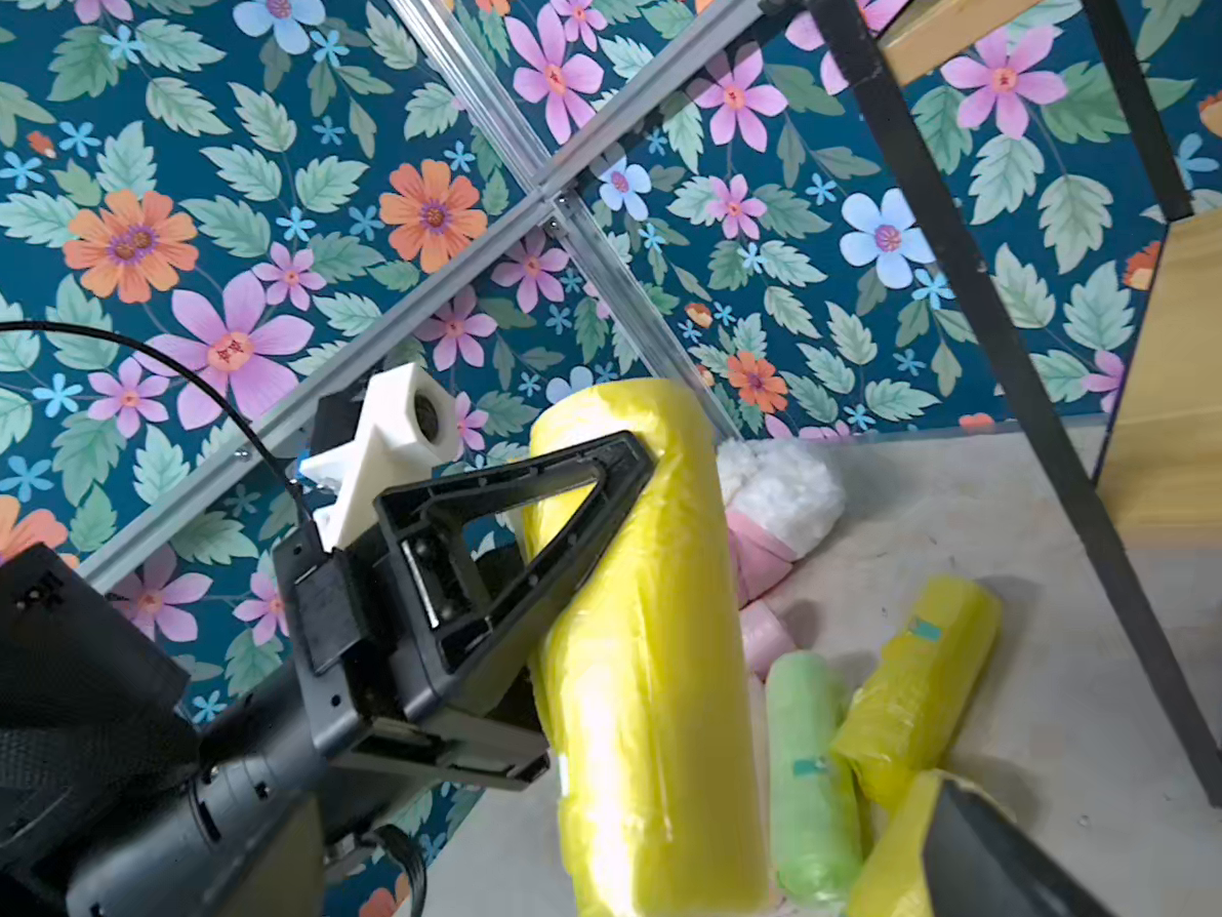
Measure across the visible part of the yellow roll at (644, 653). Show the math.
Actual size ≈ 5.4 cm
Edges: (533, 668), (740, 642)
Size in the image = √((740 - 533)² + (668 - 642)²) = 209 px
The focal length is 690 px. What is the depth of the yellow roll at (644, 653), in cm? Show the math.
Depth = focal length × actual size / size in the image = 690 × 5.4 / 209 = 17.8 cm
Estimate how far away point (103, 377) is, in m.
0.63
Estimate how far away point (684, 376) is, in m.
0.88
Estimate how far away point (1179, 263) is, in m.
0.32
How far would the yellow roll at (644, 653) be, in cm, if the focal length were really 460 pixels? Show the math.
Depth = focal length × actual size / size in the image = 460 × 5.4 / 209 = 11.9 cm
